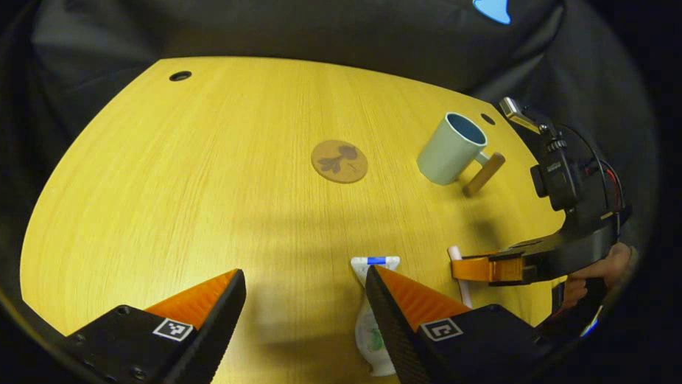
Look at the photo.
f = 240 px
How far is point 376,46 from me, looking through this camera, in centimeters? 46.9
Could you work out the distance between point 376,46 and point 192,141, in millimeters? 486
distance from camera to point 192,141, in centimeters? 26.6
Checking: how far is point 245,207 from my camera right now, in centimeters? 23.8
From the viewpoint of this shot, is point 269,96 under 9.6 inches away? No.
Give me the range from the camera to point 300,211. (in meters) 0.254
